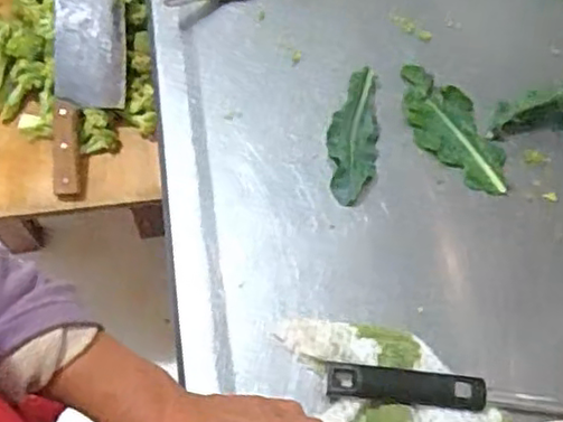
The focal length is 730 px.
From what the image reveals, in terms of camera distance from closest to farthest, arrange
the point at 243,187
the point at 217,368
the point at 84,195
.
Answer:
1. the point at 217,368
2. the point at 243,187
3. the point at 84,195

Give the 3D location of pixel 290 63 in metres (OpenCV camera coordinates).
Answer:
(0.008, -0.139, 0.684)

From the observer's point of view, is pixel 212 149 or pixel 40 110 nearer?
pixel 212 149

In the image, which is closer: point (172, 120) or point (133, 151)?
point (172, 120)

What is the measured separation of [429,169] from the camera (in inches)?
25.39

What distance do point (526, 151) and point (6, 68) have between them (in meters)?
0.657

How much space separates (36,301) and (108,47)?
582 mm

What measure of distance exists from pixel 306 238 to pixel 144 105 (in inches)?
16.22

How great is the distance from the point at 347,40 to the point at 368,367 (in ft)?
1.021

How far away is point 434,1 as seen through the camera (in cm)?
71.3

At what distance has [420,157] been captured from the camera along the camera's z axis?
64.7cm

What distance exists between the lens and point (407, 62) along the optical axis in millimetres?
695

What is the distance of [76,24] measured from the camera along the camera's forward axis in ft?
3.110

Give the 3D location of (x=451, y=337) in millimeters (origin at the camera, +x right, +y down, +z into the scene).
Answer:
(135, 100, 580)

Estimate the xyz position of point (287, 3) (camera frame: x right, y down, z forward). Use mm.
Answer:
(6, -203, 710)

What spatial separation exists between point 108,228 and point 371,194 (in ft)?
2.819

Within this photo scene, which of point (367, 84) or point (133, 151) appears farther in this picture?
point (133, 151)

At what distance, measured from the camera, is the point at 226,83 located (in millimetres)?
677

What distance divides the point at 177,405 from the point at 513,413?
10.34 inches

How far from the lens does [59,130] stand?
0.926 metres

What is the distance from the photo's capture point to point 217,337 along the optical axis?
585 mm

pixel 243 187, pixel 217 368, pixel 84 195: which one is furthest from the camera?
pixel 84 195

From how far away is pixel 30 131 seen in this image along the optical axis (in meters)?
0.939
